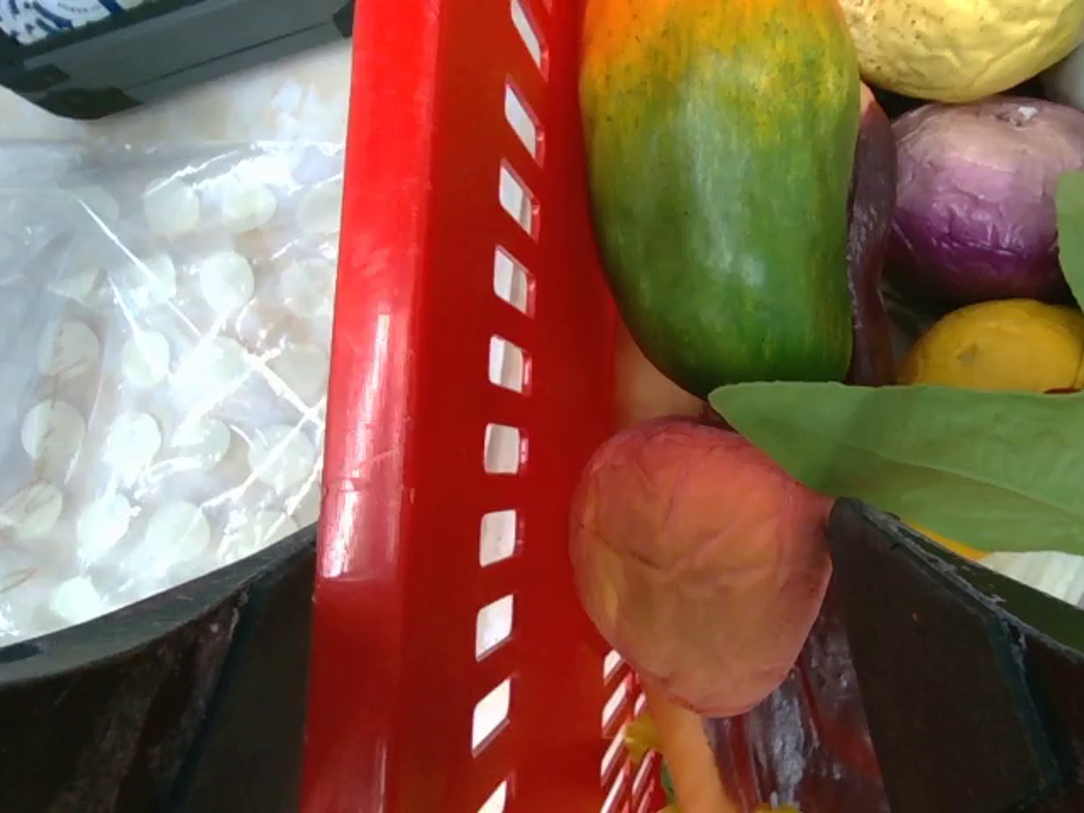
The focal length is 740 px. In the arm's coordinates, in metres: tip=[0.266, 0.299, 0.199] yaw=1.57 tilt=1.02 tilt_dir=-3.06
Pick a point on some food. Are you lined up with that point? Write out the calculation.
Food: at (724, 139)
Going straight down, the gripper lands at: (609, 512)
Error right in the picture ≈ 0.025 m
Error up in the picture ≈ 0.075 m
Picture right, in the arm's axes = (cos(yaw), sin(yaw)) = (cos(1.57), sin(1.57)) = (0.001, 1.000)
Picture up, in the arm's axes = (-sin(yaw), cos(yaw)) = (-1.000, 0.001)
Move = error right × picture right + error up × picture up = 0.025 × (0.001, 1.000) + 0.075 × (-1.000, 0.001) = (-0.075, 0.025) m
Goal = tip + move = (0.266, 0.299) + (-0.075, 0.025) = (0.191, 0.324) m
Distance to move = √((-0.075)² + 0.025²) = 0.079 m
Lined up (within 0.02 m)? 0.079 ≥ 0.02, so no
